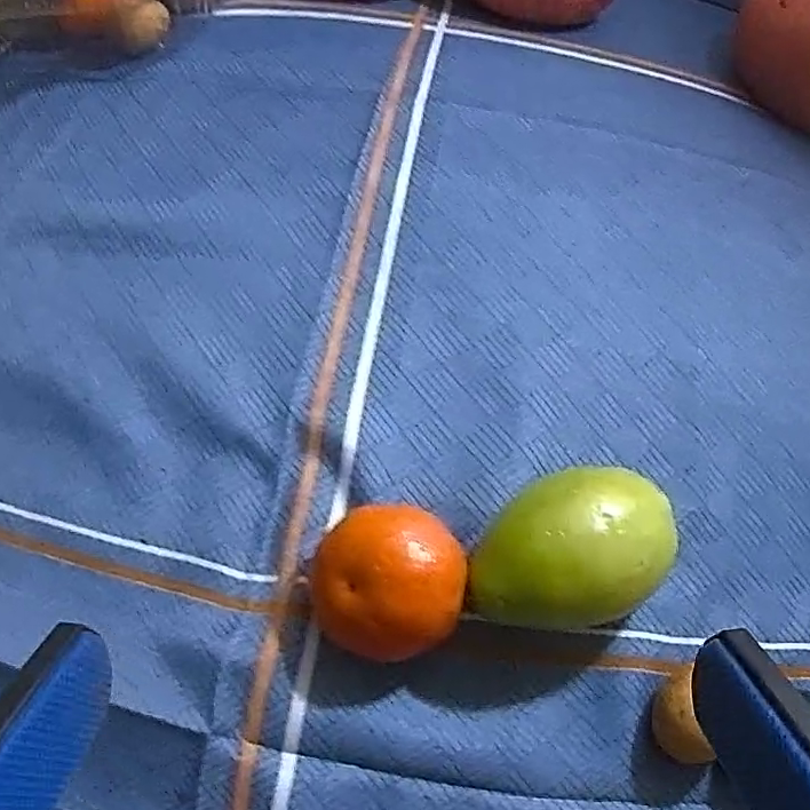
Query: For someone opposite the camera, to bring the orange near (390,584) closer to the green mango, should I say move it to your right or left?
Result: left
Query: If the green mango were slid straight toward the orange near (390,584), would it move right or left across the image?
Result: left
